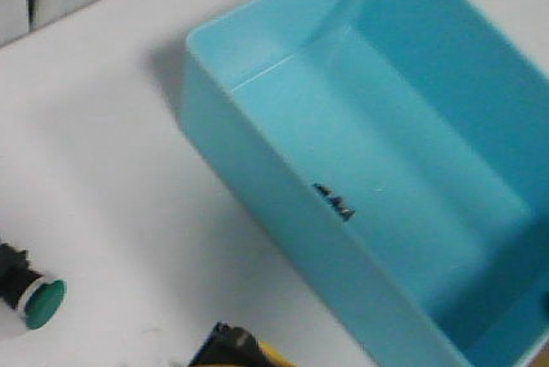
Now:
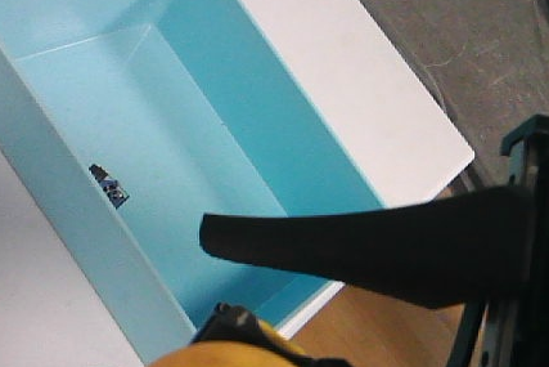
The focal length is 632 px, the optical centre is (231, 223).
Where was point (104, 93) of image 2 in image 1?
[313, 108]
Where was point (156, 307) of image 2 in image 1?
[406, 327]
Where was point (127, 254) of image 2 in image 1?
[368, 274]
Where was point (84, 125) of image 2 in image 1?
[298, 144]
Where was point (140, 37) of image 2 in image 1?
[341, 44]
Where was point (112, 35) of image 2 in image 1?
[311, 47]
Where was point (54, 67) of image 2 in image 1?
[262, 92]
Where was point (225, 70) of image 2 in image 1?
[437, 59]
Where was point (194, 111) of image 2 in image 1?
[408, 109]
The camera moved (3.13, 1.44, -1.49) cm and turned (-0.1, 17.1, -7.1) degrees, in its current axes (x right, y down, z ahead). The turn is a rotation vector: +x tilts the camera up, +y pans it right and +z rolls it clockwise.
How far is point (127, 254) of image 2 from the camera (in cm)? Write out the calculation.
In image 1: (368, 274)
Lens distortion: small
Without the rotation = (368, 274) rotated by (0.1, -17.1, 7.1) degrees = (170, 277)
Shift in x = 170 - 127 = 43 px
Pixels from centre = 170 - 231 = -61 px
Depth = (focal length * move right - pixels from centre * move ahead) / shift = (632 * 3.13 - (-61) * (-1.49)) / 43 = (1978.16 - 90.89) / 43 = 1887.27 / 43 = 43.9 cm
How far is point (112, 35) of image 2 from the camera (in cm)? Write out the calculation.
In image 1: (311, 47)
Lens distortion: small
Without the rotation = (311, 47) rotated by (0.1, -17.1, 7.1) degrees = (143, 45)
Shift in x = 143 - 112 = 31 px
Pixels from centre = 143 - 231 = -88 px
Depth = (focal length * move right - pixels from centre * move ahead) / shift = (632 * 3.13 - (-88) * (-1.49)) / 31 = (1978.16 - 131.12) / 31 = 1847.04 / 31 = 59.6 cm
